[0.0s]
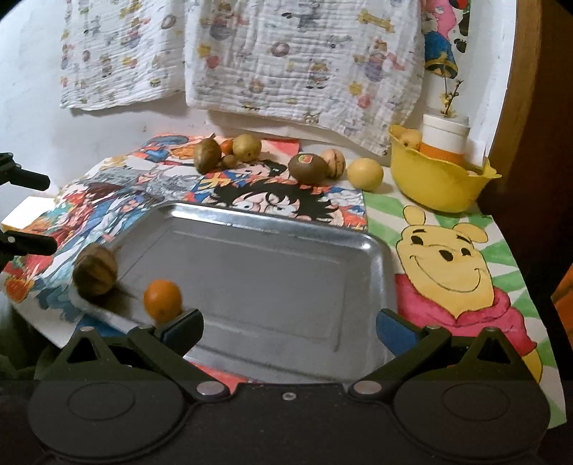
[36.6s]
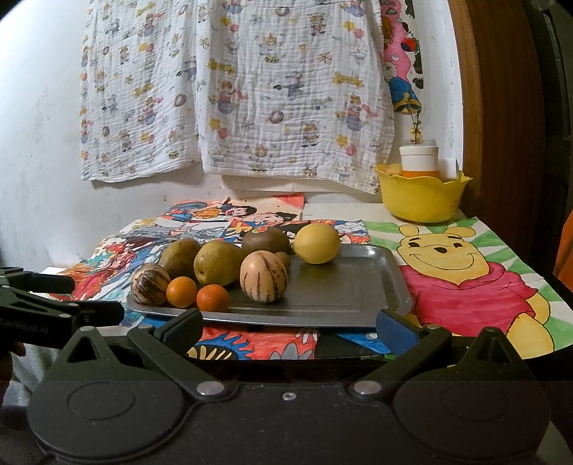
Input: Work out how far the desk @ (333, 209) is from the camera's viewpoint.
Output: 24.0in
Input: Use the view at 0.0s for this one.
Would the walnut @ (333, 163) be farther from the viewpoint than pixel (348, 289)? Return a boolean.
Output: true
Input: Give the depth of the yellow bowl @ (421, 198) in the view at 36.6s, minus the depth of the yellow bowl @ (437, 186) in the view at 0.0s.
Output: 3.5in
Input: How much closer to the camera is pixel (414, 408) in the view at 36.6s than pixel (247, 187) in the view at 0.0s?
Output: 14.3in
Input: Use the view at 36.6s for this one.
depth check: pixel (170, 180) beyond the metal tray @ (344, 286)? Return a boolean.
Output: true
